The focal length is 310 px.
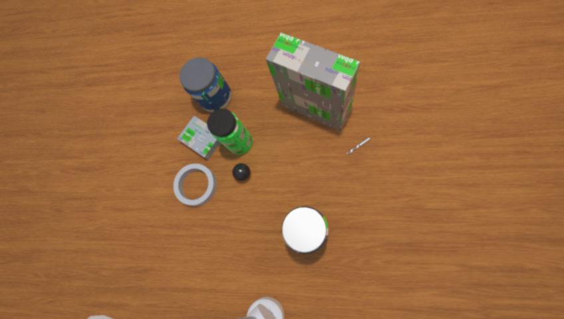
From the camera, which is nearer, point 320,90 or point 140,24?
point 320,90

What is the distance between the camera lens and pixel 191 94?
70.2 centimetres

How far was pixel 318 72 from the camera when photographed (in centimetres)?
54.7

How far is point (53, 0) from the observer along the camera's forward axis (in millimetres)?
973

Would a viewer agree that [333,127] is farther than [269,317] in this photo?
Yes

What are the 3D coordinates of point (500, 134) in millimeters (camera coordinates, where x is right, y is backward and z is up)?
(481, -683, 55)

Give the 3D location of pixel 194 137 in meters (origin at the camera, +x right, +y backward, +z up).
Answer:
(-0.214, -0.759, 0.053)

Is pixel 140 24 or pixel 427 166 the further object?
pixel 140 24

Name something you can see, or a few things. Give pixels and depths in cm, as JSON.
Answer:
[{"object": "box", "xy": [313, 80], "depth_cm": 55.3}, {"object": "jar", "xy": [229, 131], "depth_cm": 61.9}]

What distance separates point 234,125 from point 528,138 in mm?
633

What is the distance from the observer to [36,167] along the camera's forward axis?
2.749 feet

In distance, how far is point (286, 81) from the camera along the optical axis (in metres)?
0.62

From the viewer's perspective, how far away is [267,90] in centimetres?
79.1

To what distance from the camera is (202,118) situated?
0.80 m

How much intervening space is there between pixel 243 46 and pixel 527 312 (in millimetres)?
862

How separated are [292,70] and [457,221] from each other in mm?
467

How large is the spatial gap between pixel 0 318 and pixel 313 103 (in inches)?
35.78

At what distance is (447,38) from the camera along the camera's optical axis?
753 millimetres
